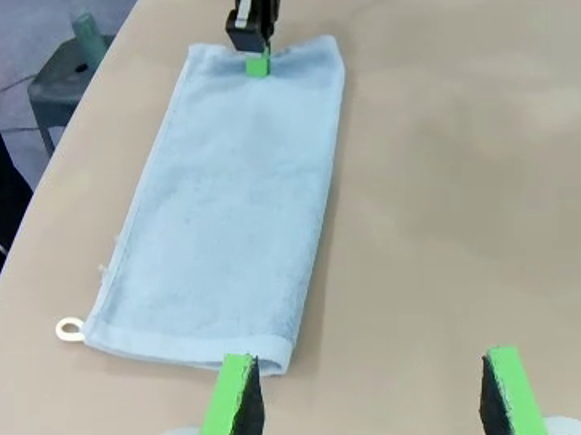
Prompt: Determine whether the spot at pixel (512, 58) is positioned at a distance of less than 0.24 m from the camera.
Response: No

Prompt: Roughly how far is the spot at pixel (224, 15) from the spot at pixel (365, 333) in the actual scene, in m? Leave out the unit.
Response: 0.436

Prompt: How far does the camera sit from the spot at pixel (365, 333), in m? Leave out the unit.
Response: 0.412

